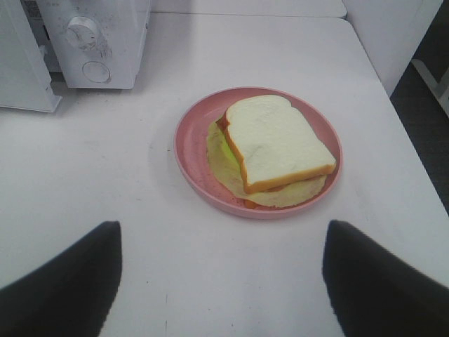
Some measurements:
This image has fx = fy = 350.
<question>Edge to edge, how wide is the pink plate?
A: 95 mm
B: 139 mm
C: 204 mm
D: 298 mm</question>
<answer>C</answer>
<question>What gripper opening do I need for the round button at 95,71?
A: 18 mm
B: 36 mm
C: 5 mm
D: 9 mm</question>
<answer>B</answer>
